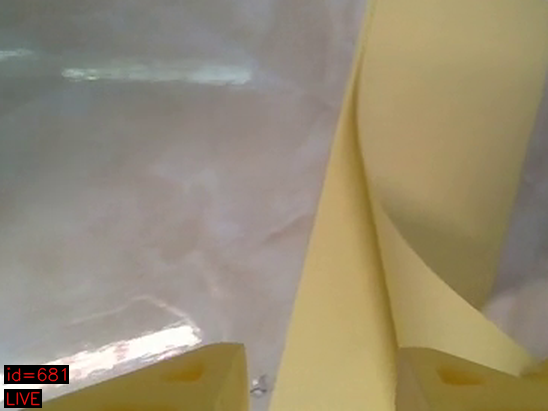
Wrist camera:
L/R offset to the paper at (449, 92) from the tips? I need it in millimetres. right 41
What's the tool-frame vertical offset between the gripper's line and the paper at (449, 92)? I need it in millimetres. up 6
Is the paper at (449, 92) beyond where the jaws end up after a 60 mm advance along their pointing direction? Yep.
